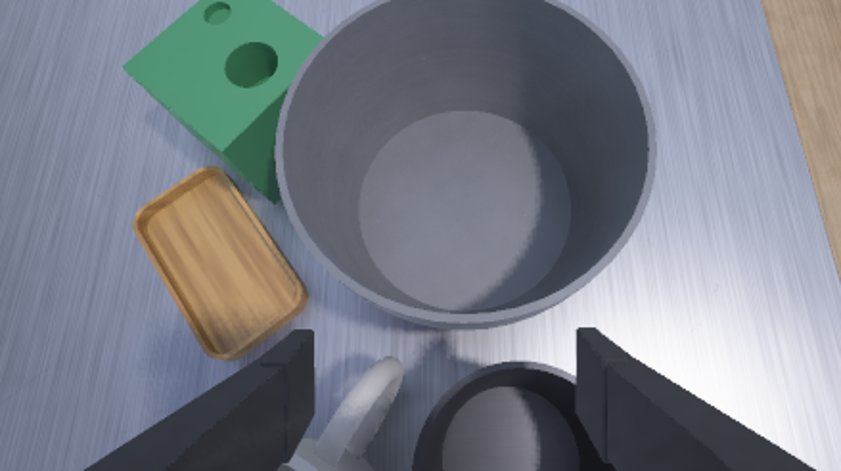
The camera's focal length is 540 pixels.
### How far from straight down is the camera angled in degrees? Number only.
17

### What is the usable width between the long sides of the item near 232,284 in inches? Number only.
2.1

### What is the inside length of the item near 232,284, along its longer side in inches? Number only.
3.9

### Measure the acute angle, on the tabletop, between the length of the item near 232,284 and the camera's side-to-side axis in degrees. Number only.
53

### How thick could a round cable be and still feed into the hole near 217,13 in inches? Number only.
0.6

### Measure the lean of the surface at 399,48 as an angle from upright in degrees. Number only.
6

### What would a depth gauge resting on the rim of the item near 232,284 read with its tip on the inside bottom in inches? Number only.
0.4

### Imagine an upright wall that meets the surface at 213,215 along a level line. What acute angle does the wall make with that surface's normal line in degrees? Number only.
0

